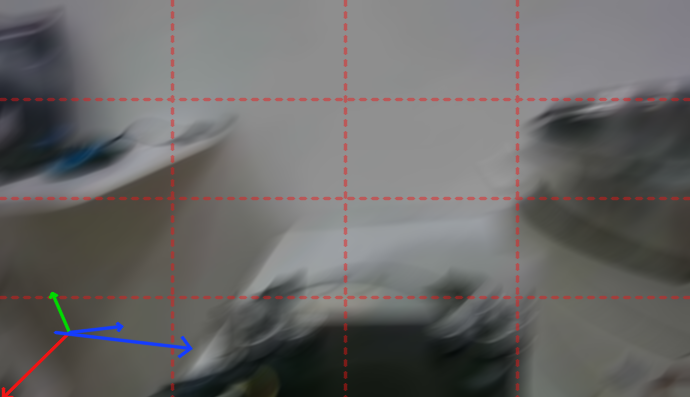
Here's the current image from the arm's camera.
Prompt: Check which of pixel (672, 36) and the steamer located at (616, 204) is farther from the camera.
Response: pixel (672, 36)

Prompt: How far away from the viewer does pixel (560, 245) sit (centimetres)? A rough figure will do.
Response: 28 centimetres

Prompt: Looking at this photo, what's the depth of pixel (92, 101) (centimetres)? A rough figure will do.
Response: 73 centimetres

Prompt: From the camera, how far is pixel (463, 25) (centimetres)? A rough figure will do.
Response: 57 centimetres

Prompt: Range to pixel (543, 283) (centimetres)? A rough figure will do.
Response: 33 centimetres

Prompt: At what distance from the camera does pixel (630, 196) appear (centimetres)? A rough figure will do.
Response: 22 centimetres

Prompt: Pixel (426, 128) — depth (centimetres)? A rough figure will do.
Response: 64 centimetres

